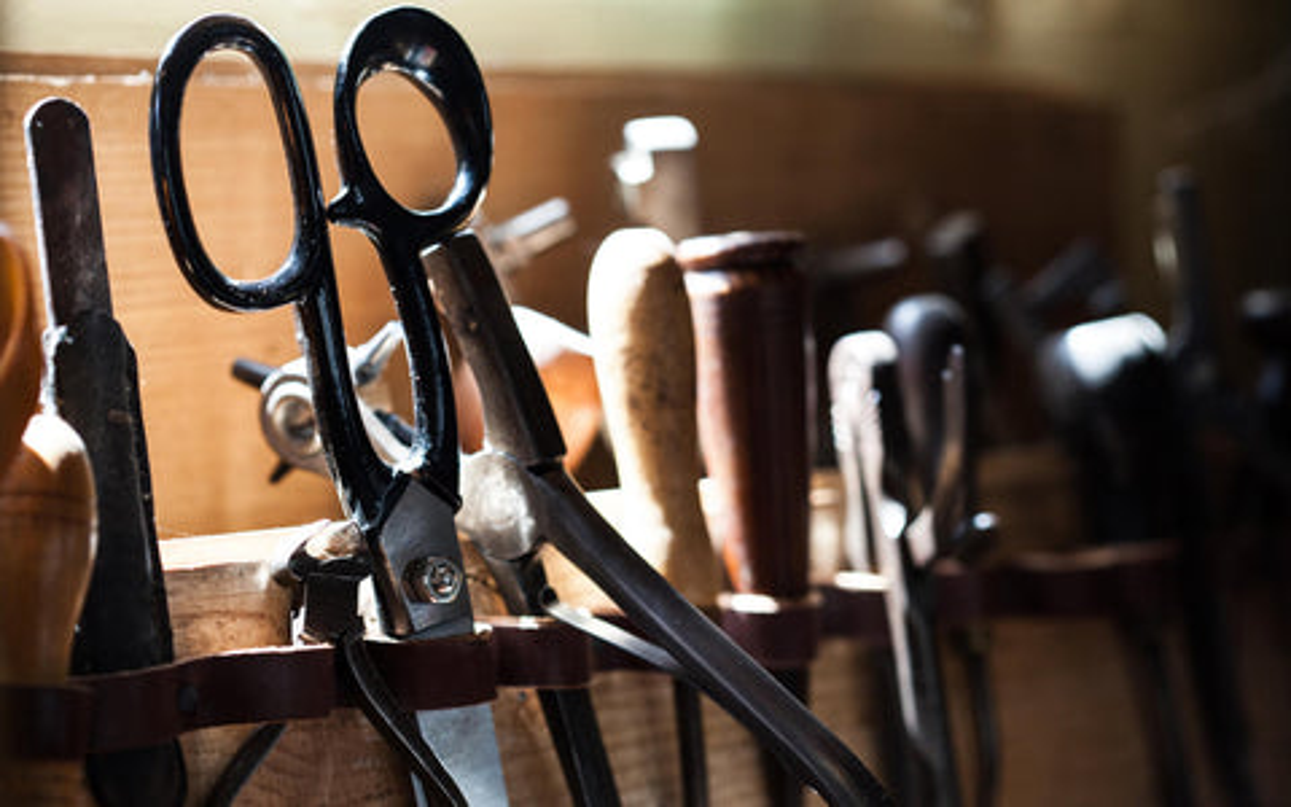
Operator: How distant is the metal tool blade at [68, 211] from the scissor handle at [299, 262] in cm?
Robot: 5.7 centimetres.
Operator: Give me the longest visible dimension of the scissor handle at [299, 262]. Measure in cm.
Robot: 12.9 centimetres.
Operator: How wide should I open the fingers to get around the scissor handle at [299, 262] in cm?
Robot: 3.7 centimetres.
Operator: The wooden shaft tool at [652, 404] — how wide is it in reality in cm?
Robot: 2.5 centimetres.
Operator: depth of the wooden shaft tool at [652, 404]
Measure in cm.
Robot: 65.3 centimetres.
